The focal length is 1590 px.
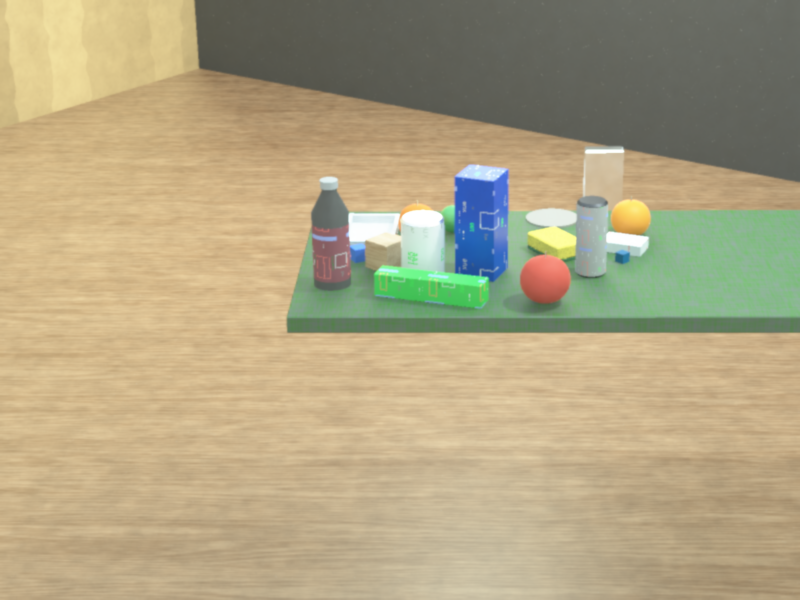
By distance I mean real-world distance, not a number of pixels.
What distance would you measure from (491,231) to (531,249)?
7.45 inches

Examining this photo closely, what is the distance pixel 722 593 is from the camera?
300.4 centimetres

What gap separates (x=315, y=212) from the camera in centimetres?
266.1

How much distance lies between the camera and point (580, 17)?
217.75 inches

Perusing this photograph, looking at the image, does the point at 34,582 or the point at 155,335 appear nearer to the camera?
the point at 34,582

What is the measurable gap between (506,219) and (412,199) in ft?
7.914

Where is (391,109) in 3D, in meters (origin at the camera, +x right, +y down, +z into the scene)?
(-0.033, -0.732, 6.120)

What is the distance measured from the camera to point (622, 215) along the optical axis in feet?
9.441

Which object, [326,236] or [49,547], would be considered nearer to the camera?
[326,236]

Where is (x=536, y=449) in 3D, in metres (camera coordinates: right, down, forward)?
(0.304, 0.333, 3.548)

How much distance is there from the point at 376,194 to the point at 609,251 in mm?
2408

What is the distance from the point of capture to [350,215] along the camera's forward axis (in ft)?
9.813

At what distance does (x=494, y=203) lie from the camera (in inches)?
105.08

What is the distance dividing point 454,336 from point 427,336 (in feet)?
0.230

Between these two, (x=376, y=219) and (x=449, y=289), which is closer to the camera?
(x=449, y=289)

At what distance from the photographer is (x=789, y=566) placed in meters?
3.086

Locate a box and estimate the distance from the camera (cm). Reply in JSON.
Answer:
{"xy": [481, 221], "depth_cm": 268.9}

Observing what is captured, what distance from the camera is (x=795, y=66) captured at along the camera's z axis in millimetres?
5100

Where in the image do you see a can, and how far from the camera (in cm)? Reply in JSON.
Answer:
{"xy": [423, 241], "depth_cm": 268.4}
